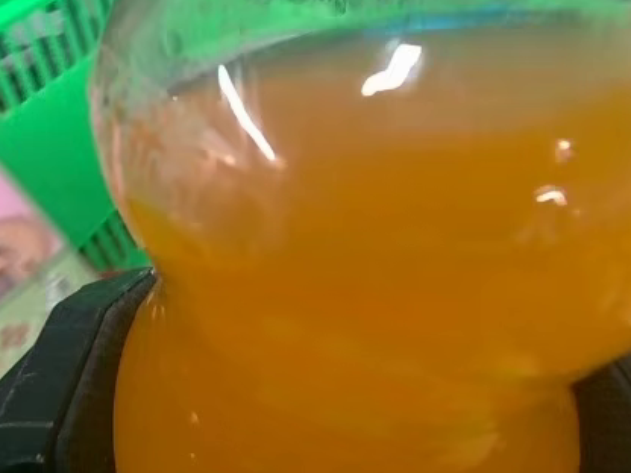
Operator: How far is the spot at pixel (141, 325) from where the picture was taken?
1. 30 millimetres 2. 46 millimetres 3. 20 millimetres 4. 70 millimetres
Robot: 4
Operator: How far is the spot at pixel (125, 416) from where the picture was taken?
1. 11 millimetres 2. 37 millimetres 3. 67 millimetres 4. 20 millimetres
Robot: 3
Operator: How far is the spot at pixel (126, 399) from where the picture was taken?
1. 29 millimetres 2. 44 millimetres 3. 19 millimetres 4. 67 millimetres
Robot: 4
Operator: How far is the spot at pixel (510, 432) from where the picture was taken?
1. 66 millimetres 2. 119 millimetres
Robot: 1
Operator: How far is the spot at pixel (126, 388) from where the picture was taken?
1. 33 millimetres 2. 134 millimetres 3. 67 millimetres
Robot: 3
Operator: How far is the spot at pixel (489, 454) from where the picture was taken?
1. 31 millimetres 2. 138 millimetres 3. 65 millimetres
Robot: 3
